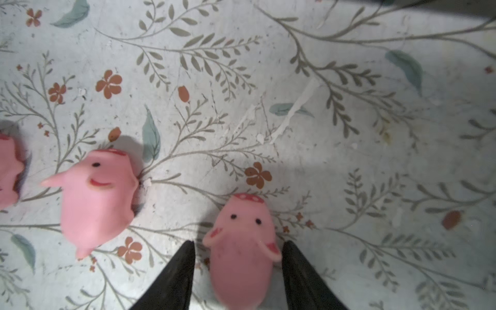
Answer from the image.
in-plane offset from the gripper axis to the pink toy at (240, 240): Right: 0.001m and up: 0.023m
